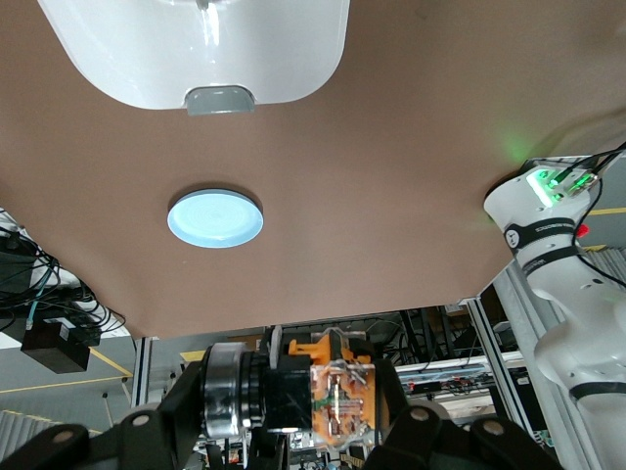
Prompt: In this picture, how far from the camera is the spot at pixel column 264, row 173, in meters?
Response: Around 0.677 meters.

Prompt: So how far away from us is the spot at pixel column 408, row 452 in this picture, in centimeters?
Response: Around 9.0 centimeters.

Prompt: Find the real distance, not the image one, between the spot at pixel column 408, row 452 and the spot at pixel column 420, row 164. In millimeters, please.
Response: Around 673 millimeters.

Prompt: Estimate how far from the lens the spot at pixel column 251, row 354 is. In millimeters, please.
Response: Around 148 millimeters.

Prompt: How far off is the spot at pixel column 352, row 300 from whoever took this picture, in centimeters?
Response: Around 121.5 centimeters.

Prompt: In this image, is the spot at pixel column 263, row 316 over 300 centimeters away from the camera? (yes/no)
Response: No.

